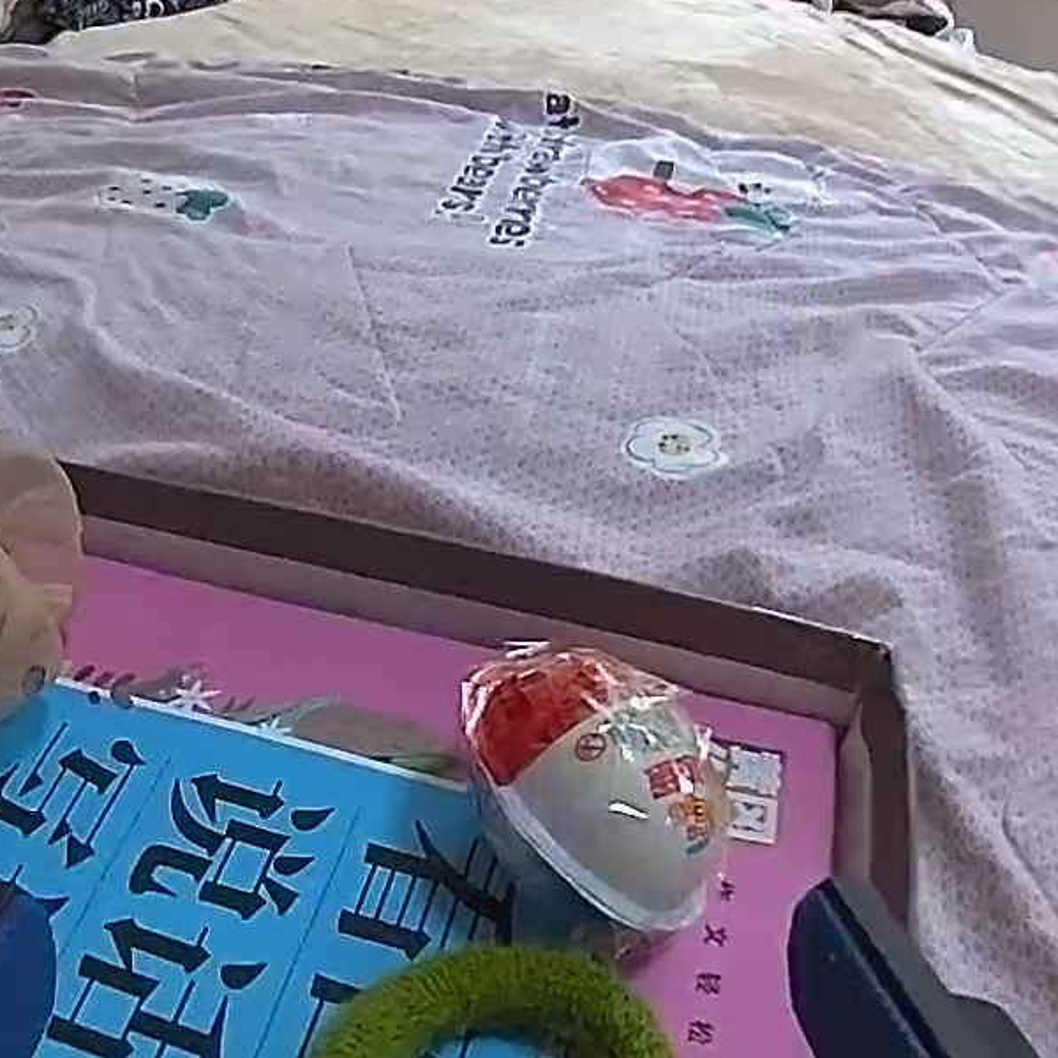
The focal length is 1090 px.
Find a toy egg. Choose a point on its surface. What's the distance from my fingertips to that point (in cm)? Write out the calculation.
Where the fingertips would meet: at (438, 899), depth ≈ 12.9 cm
Toy egg: at (600, 787), depth ≈ 21.6 cm
Ahead = object depth − fingertip depth = 21.6 − 12.9 = 8.7 cm
Right of the fingertips ≈ 3.4 cm
Down from the fingertips ≈ 0.1 cm
Straight-line distance = √(ahead² + right² + down²) = √(8.7² + 3.4² + 0.1²) = 9.3 cm
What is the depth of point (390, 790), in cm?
26.8
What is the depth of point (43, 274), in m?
0.448
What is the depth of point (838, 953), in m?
0.106
